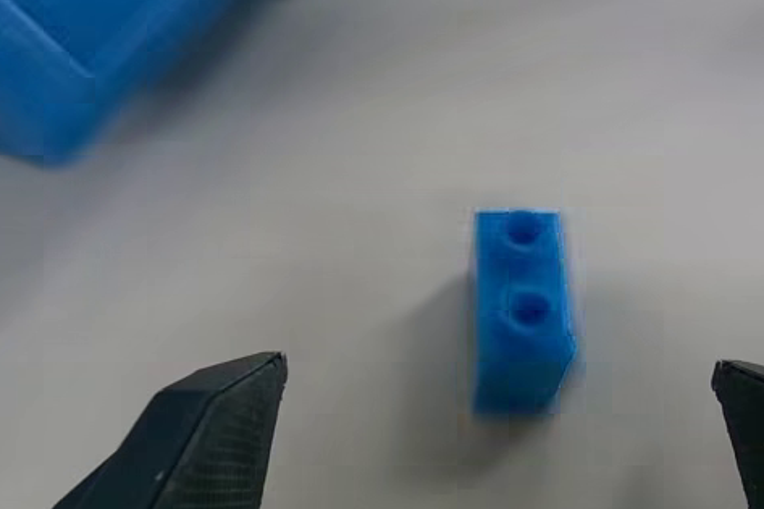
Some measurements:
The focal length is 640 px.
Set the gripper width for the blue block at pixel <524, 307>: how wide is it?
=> around 0.015 m
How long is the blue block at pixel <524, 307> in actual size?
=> around 0.036 m
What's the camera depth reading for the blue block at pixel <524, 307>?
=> around 0.103 m
